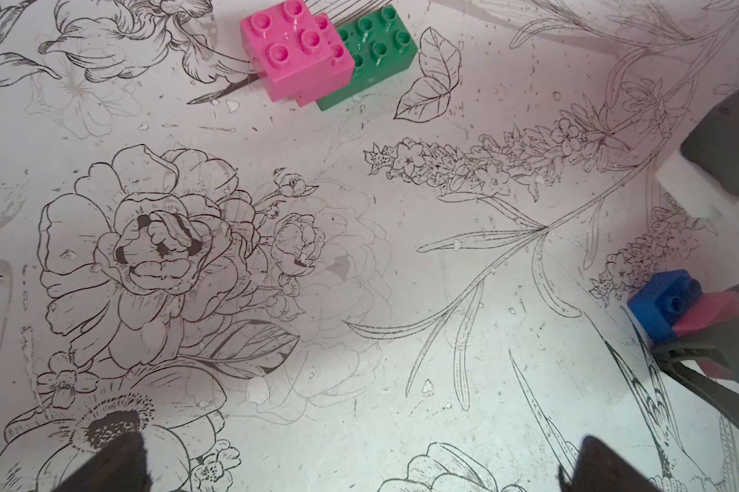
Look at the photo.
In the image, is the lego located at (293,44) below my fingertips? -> No.
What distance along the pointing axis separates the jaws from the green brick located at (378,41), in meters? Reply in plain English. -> For the fingertips to be even with the green brick located at (378,41), the arm must advance 0.194 m.
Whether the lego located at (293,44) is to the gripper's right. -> no
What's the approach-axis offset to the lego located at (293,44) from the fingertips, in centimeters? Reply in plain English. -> In the pointing direction, the distance still to close between the jaws and the lego located at (293,44) is 14.2 cm.
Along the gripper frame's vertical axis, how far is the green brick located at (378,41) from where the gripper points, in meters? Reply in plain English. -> For the arm to point straight at the green brick located at (378,41), its up/down shift in the gripper's own frame is 0.061 m up.
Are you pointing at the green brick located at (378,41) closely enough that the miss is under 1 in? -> no
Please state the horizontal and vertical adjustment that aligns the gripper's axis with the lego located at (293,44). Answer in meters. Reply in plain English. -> Aligning the claw with the lego located at (293,44) in the tool frame takes 0.030 m left and 0.065 m up.
